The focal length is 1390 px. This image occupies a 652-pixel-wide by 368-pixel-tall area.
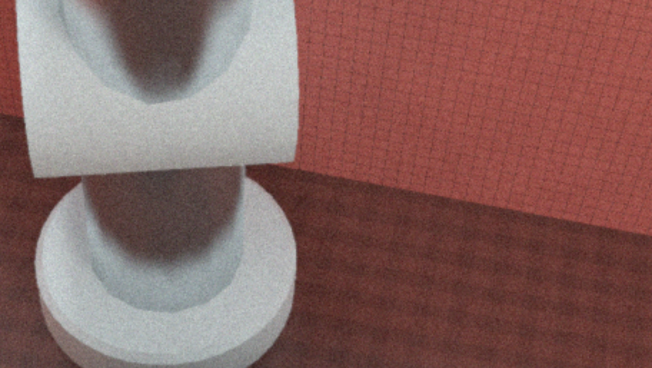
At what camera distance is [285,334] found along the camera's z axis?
75.5 cm

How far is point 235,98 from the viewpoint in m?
0.587

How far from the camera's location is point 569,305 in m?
0.779

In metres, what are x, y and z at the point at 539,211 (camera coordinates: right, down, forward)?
(0.126, 0.016, 0.817)

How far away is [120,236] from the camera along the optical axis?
0.676m

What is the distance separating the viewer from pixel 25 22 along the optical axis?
572mm

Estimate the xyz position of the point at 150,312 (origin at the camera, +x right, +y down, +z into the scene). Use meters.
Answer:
(-0.090, 0.066, 0.717)

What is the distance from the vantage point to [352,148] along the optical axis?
0.806 meters

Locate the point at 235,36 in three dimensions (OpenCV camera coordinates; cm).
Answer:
(-3.7, -6.0, 56.4)

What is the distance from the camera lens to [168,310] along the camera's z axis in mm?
716

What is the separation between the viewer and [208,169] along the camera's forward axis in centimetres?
64.1

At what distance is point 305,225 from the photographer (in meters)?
0.804
